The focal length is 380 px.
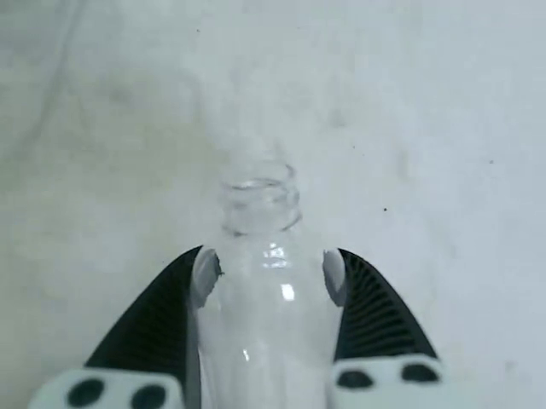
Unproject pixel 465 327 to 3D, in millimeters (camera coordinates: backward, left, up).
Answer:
(-198, -95, -63)

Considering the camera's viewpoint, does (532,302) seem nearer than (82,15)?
No

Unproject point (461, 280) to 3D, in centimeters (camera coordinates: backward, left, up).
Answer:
(-19.1, -9.0, -3.8)

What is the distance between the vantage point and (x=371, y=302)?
10.1 centimetres

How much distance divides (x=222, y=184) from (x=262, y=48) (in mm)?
62

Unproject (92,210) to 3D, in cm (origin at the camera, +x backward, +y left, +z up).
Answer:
(-18.1, 8.8, -0.3)

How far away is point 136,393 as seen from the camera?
73 millimetres

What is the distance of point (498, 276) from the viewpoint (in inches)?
7.53

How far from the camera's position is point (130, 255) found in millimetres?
186

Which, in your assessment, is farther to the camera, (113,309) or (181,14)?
(113,309)

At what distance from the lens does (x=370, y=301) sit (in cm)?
10.1

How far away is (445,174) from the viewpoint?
0.583 feet

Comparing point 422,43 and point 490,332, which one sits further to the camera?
point 490,332

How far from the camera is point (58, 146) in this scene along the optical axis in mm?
173

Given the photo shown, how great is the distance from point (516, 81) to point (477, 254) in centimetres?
8.1

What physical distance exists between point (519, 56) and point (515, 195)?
6.2 centimetres

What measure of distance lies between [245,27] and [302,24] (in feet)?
0.079

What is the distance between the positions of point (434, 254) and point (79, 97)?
17.8cm

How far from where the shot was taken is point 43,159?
0.175 metres

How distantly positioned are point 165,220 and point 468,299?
0.507 ft

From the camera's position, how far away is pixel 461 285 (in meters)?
0.192
